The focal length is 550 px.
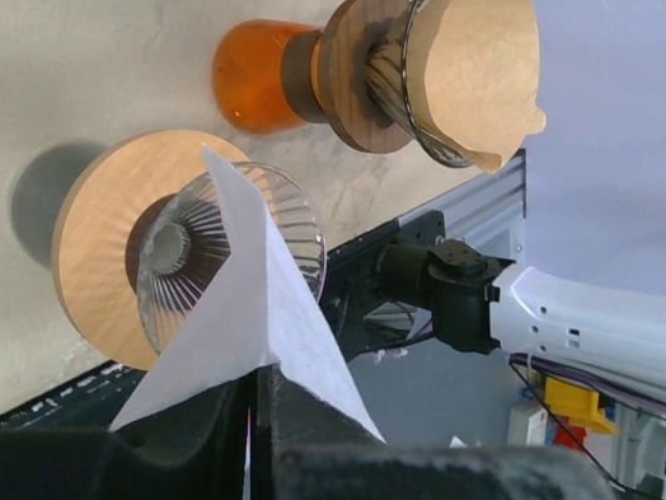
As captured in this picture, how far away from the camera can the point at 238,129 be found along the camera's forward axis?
17.25 inches

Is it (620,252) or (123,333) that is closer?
(123,333)

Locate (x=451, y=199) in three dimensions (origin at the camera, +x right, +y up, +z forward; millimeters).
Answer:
(140, 61, 668)

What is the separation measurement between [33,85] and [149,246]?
0.162 metres

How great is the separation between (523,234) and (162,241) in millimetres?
644

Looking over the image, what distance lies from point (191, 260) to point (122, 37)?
186 millimetres

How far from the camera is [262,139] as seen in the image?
46.0 centimetres

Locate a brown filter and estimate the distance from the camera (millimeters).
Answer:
[431, 59], 262 millimeters

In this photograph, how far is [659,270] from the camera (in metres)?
0.696

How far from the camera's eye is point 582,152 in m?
0.705

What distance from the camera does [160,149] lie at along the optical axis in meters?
0.246

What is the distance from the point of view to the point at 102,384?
1.291 ft

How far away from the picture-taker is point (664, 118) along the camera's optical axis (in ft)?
2.065

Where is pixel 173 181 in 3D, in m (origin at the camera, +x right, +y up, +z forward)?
(-0.076, 0.033, 0.253)

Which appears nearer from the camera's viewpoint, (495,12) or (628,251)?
(495,12)

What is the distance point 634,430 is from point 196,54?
1.221m

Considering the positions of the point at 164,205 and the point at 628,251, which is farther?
the point at 628,251

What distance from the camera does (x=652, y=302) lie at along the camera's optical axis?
1.393 ft

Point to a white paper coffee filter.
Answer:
(258, 294)
